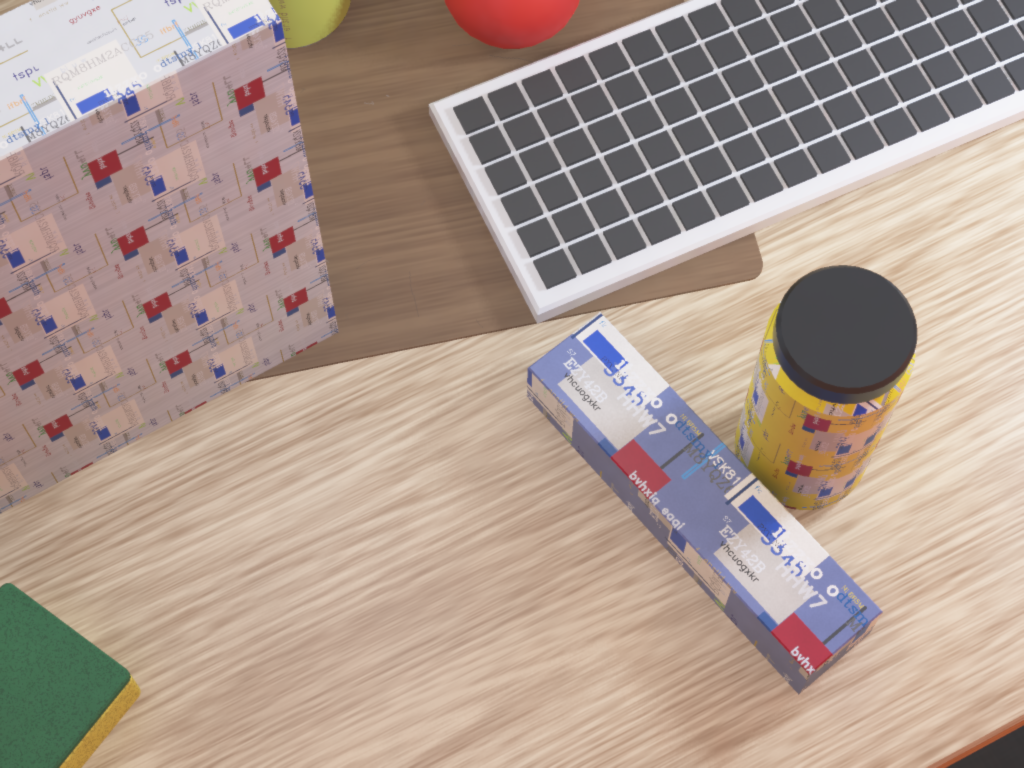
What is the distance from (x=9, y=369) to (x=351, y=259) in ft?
0.709

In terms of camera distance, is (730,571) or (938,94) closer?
(730,571)

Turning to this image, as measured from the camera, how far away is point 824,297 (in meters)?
0.832

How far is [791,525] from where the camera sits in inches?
35.71

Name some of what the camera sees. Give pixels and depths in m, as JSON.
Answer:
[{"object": "jar", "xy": [826, 384], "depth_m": 0.818}]

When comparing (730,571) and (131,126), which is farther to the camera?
(730,571)

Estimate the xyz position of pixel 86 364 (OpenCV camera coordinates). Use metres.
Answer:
(-0.184, -0.008, 0.866)

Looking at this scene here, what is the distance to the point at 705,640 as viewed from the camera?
3.031 ft

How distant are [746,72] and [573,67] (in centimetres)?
8.8

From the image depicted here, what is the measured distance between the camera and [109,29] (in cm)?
72.5

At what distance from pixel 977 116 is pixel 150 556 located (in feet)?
1.527

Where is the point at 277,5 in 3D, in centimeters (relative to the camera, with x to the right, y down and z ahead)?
(-11.7, -18.9, 100.2)

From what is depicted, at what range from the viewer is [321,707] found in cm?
91.1

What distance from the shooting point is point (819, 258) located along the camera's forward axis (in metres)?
1.000

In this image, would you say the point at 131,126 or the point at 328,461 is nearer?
the point at 131,126

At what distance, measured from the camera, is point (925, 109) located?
101.2 cm

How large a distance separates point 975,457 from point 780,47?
0.234m

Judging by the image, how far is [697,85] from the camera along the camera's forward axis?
40.03 inches
